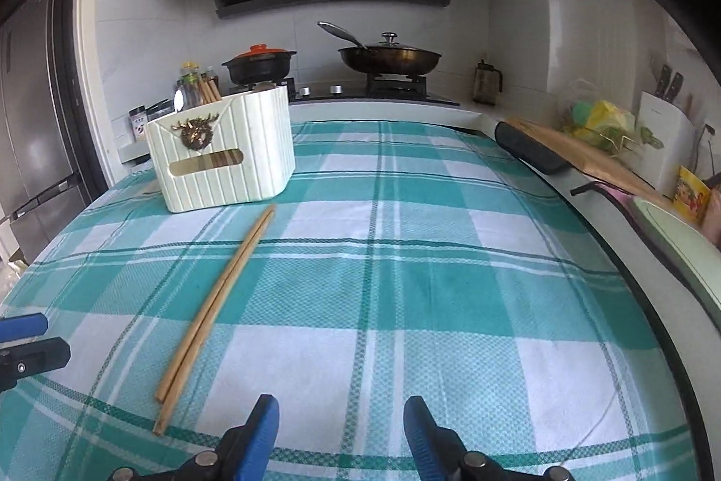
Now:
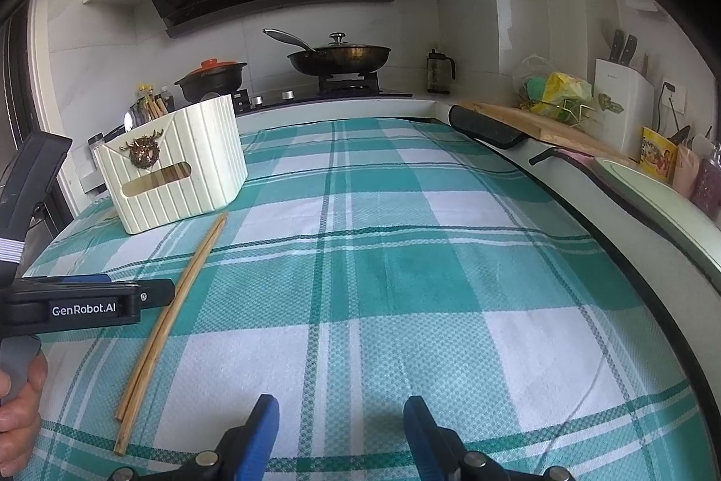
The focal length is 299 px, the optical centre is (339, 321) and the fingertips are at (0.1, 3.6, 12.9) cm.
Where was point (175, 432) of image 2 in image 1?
[218, 419]
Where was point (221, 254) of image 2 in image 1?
[270, 247]
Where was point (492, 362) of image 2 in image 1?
[519, 386]
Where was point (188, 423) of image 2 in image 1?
[233, 412]
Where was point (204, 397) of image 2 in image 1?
[251, 389]
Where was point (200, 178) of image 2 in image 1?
[252, 167]
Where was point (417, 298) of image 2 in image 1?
[457, 316]
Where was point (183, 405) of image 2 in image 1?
[228, 394]
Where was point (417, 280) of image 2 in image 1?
[458, 298]
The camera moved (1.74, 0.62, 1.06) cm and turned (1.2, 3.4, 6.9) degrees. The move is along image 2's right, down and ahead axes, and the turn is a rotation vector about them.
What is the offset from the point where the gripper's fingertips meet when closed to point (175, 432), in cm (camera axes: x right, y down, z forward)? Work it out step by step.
In image 1: (218, 419)
Lens distortion: too large to triangulate
Depth by eye: about 12.3 cm
Right of the camera: about -8.1 cm
Down from the camera: about 5.4 cm
Offset = (right, down, depth) - fingertips = (-8.1, 5.4, 12.3) - (0.1, 3.6, 12.9) = (-8.2, 1.8, -0.6) cm
Between the fingers? no
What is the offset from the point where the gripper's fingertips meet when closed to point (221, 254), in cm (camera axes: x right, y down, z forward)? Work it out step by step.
In image 1: (270, 247)
Lens distortion: too large to triangulate
Depth by eye: about 22.5 cm
Right of the camera: about -9.6 cm
Down from the camera: about -5.5 cm
Offset = (right, down, depth) - fingertips = (-9.6, -5.5, 22.5) - (0.1, 3.6, 12.9) = (-9.7, -9.1, 9.6) cm
Between the fingers? no
